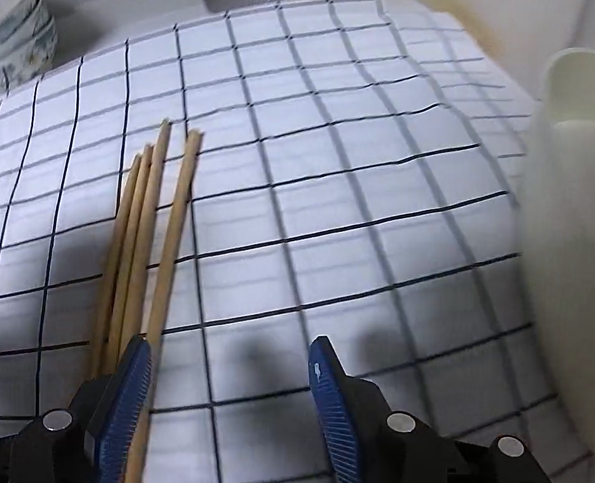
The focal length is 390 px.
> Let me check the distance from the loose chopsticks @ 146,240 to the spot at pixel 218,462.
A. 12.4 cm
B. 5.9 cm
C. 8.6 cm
A
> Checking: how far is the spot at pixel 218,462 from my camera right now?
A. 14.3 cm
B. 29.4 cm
A
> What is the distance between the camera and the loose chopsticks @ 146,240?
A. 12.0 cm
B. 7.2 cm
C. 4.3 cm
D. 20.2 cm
D
